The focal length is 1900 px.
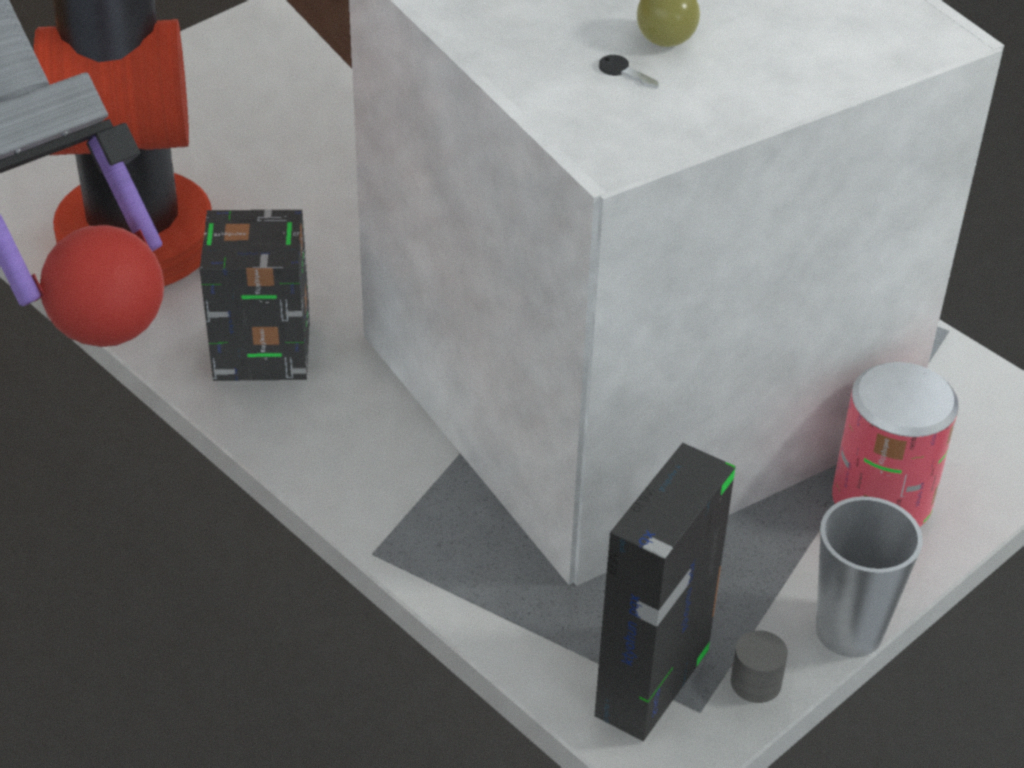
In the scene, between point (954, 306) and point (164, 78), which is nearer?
point (164, 78)

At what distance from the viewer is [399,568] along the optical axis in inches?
52.86

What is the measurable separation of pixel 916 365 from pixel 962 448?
12.9cm

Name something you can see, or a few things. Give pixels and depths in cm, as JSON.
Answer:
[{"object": "cup", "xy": [859, 590], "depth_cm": 123.5}, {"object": "cylinder", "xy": [759, 666], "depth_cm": 124.3}]

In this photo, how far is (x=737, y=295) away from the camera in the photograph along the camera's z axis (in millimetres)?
1225

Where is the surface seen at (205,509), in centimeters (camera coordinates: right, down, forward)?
(-41.5, 17.0, 256.5)

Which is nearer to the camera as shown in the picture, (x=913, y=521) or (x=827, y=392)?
(x=913, y=521)

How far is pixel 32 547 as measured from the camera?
2509mm

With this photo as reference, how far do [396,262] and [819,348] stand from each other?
31.7 centimetres

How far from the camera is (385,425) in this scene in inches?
56.94

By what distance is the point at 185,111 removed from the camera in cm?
149.5

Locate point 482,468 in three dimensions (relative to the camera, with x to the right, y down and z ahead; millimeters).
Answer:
(-22, 62, 1397)

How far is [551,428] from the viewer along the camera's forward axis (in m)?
1.26

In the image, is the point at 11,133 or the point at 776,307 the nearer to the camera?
the point at 11,133

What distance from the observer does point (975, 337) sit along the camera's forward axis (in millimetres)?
2852

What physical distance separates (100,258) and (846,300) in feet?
1.64

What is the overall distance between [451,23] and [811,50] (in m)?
0.23

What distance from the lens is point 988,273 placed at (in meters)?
2.96
